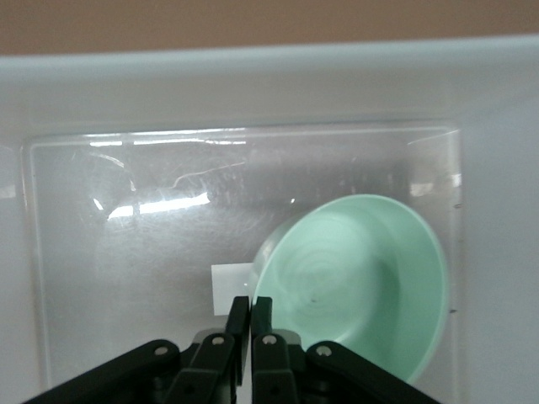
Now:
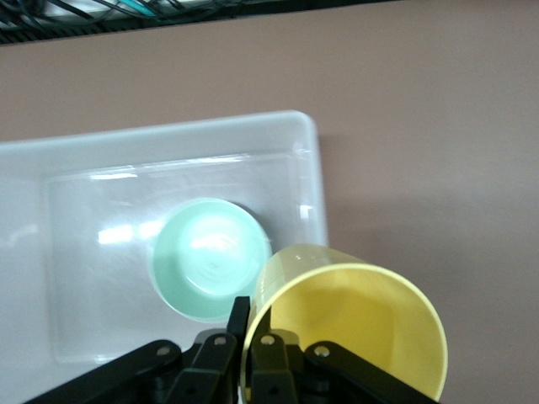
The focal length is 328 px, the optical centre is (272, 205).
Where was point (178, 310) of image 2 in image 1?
hidden
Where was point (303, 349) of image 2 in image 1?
moved
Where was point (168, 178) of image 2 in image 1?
[247, 154]
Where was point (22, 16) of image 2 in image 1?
out of view
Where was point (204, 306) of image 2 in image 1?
hidden
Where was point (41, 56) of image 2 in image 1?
out of view
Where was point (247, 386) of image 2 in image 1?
on the gripper
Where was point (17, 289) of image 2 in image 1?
out of view
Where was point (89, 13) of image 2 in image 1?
out of view
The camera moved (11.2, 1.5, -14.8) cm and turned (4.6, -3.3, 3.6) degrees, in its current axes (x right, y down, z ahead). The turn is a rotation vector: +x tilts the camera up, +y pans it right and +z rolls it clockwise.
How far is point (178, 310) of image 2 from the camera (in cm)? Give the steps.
Match in image 1: hidden, so can't triangulate
Estimated depth ≈ 33.8 cm
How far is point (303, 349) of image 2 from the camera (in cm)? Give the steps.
Match in image 1: it moved, so can't triangulate
Estimated depth ≈ 19.2 cm
